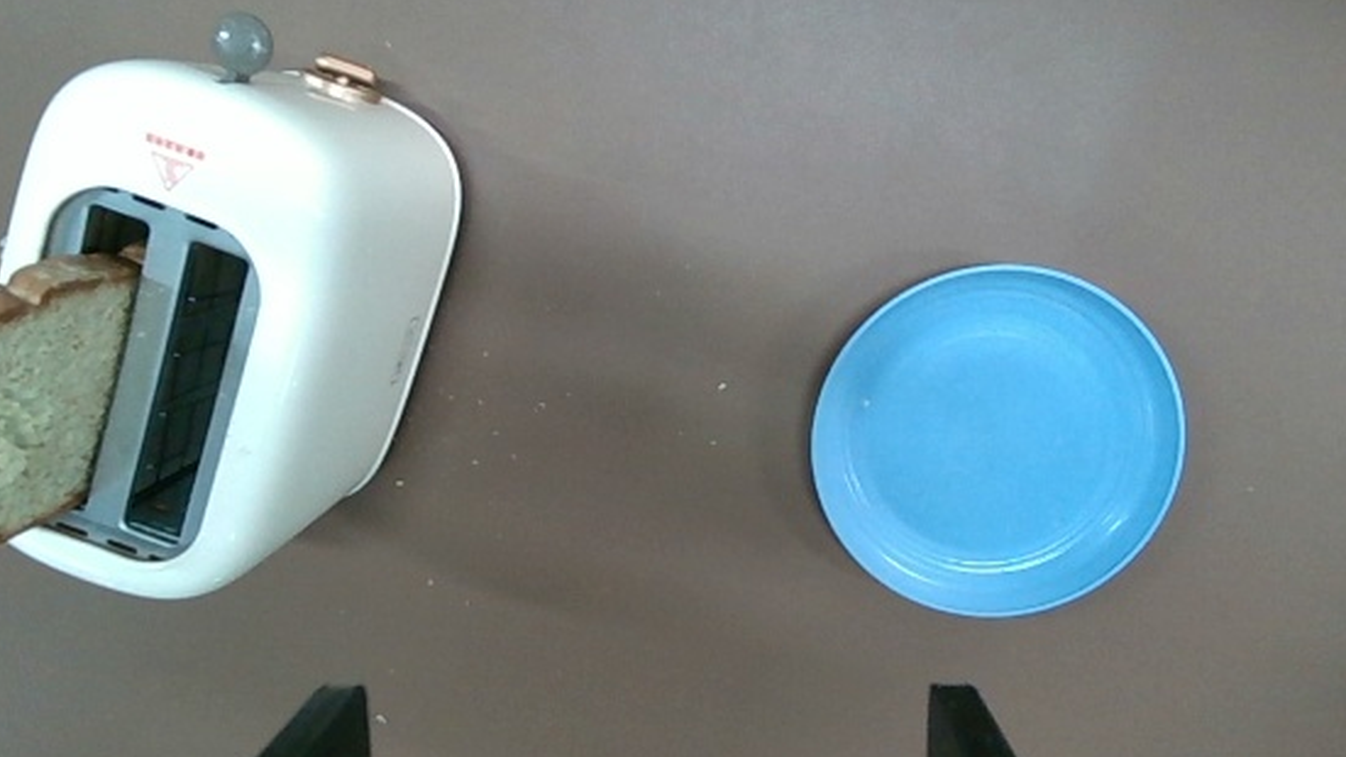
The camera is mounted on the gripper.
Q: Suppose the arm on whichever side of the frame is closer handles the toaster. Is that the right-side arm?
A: No.
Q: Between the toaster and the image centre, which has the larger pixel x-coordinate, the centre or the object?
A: The centre.
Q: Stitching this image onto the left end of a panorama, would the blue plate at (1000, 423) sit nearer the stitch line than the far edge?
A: Yes.
